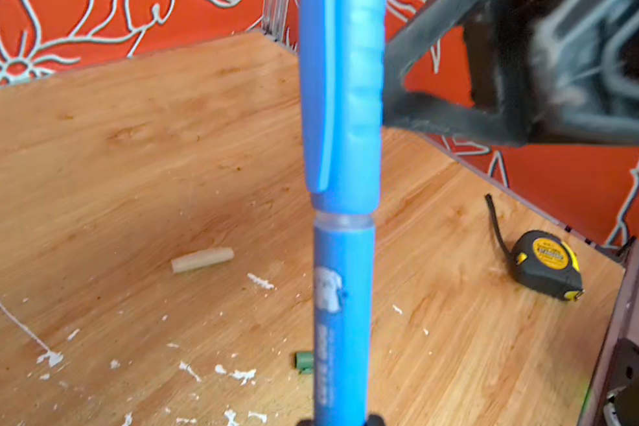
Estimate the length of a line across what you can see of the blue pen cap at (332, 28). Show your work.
True span ≈ 1.4 cm
Opposite edges: (300, 28), (384, 30)
Span in the image = √((384 - 300)² + (30 - 28)²) = 84 px
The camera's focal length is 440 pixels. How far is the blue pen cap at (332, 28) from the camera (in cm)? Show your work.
Distance = focal length · true span / span in the image = 440 · 1.4 / 84 = 7.3 cm
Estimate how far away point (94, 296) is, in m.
0.377
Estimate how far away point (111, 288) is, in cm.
38.6
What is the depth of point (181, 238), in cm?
44.2
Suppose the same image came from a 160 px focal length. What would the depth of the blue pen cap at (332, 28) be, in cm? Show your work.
Distance = focal length · true span / span in the image = 160 · 1.4 / 84 = 2.7 cm
